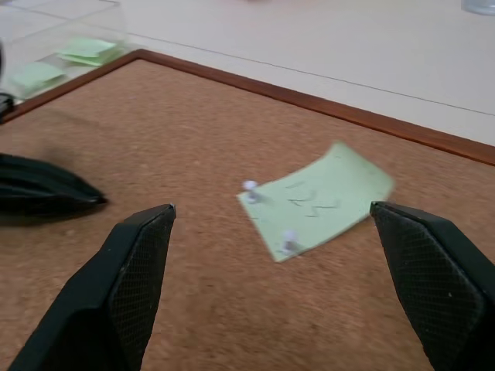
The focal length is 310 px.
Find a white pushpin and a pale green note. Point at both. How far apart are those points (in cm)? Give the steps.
White pushpin: pixel (250, 185), depth ≈ 16.8 cm
Pale green note: pixel (35, 76), depth ≈ 32.2 cm
Offset in the image plane ≈ 25.4 cm
Depth offset = 32.2 − 16.8 = 15.4 cm
Total distance = √(offset in the image plane² + depth offset²) = √(25.4² + 15.4²) = 29.7 cm
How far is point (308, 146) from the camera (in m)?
0.208
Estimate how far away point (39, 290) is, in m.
0.144
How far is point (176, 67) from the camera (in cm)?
30.9
